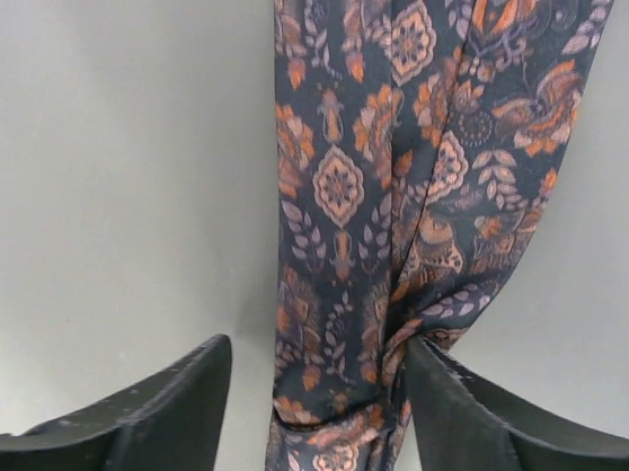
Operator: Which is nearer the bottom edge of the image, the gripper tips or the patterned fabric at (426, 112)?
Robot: the gripper tips
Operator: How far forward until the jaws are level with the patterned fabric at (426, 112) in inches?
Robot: approx. 1.7in
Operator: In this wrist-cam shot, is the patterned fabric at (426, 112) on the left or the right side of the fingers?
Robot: right
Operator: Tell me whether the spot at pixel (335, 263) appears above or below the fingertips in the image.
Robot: above
